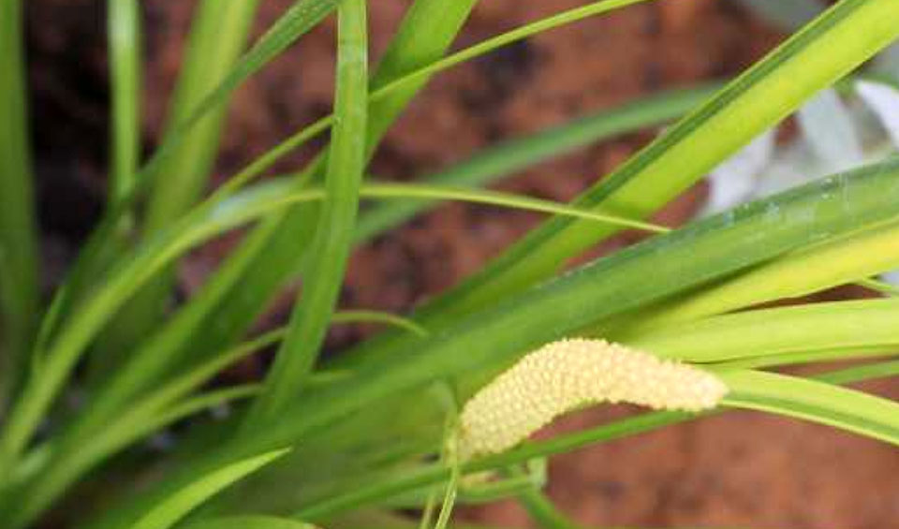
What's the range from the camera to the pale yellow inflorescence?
37.7cm
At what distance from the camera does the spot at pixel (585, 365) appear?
37.2cm
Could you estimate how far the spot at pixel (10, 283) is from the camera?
54.6cm
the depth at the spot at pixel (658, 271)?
39.4cm
